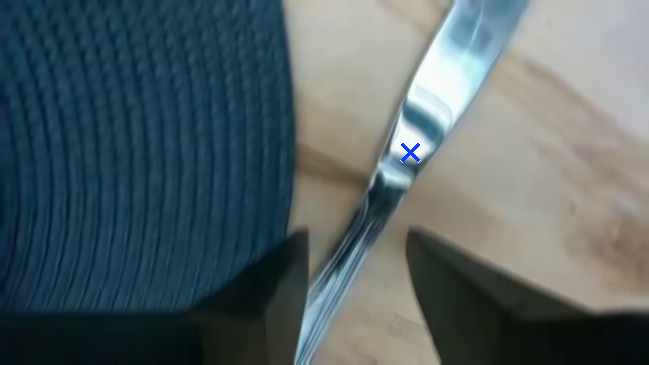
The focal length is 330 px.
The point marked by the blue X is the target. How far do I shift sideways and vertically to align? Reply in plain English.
Needs 1.6 centimetres to the right and 2.9 centimetres up to point at the point marked by the blue X.

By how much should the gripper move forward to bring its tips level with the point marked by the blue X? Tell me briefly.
0.6 centimetres forward.

